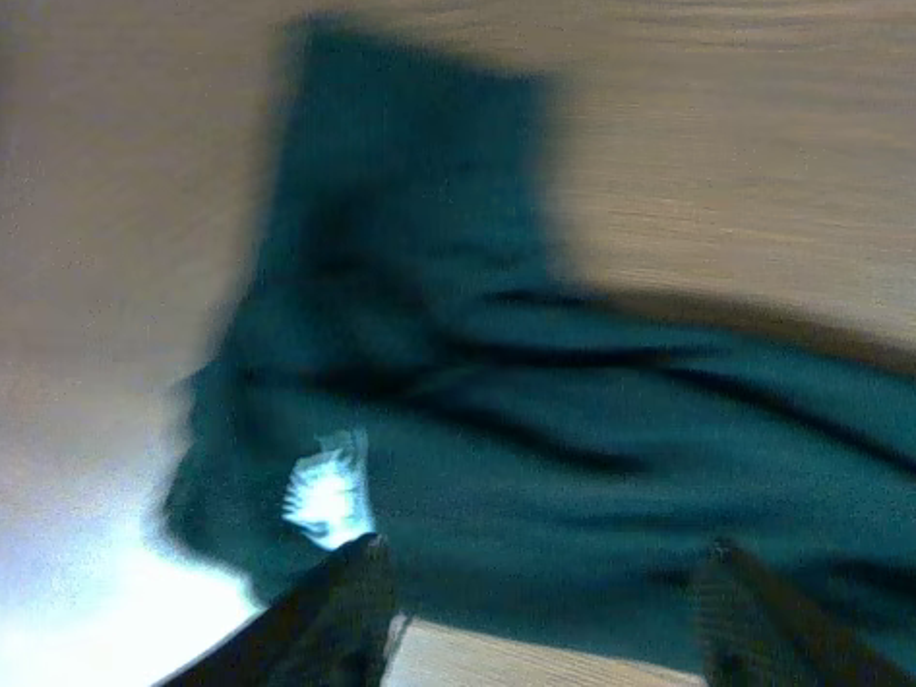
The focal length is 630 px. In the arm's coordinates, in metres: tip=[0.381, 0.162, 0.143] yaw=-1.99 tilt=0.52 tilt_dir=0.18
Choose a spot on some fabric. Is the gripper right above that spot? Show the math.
Fabric: pixel (595, 436)
Going straight down, the gripper lands at: (658, 434)
Offset right in the picture ≈ -0.023 m
Offset up in the picture ≈ -0.003 m
Picture right, in the arm's axes = (cos(yaw), sin(yaw)) = (cos(-1.99), sin(-1.99)) = (-0.407, -0.913)
Picture up, in the arm's axes = (-sin(yaw), cos(yaw)) = (0.913, -0.407)
Move = offset right × picture right + offset up × picture up = -0.023 × (-0.407, -0.913) + (-0.003) × (0.913, -0.407) = (0.007, 0.022) m
New position = tip + move = (0.381, 0.162) + (0.007, 0.022) = (0.388, 0.184) m
Distance to move = √(0.007² + 0.022²) = 0.023 m
Lined up (within 0.02 m)? 0.023 ≥ 0.02, so no
